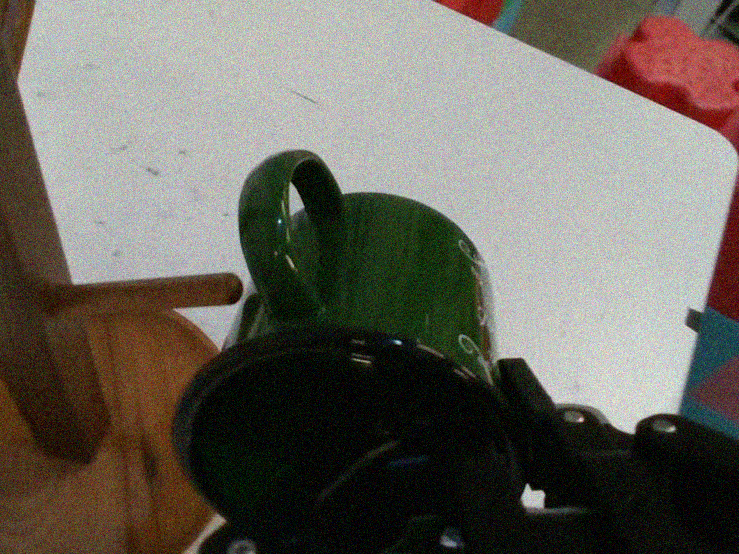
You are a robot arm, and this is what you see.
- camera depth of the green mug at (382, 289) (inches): 6.0
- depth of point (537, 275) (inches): 17.4
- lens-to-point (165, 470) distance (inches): 13.0
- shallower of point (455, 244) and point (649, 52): point (455, 244)
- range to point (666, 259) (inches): 18.6
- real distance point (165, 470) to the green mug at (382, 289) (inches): 8.7
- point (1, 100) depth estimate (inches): 6.5
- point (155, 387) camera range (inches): 13.8
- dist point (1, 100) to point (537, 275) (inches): 13.3
